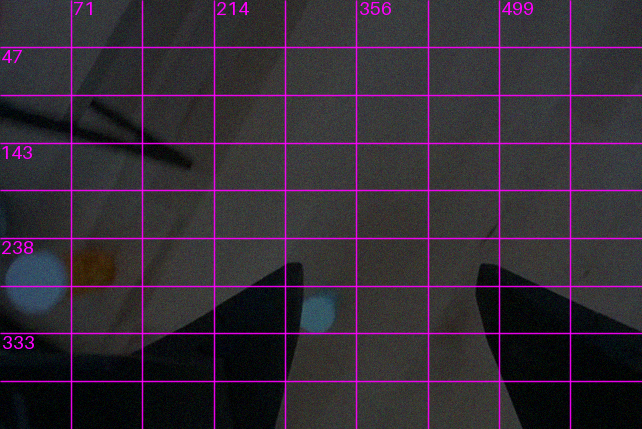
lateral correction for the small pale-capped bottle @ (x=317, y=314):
Left
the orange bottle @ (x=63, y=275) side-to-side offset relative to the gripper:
Left: 9.2 inches
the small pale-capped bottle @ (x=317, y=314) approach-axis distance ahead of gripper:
5.8 inches
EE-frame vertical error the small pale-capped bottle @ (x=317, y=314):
Down: 4.2 inches
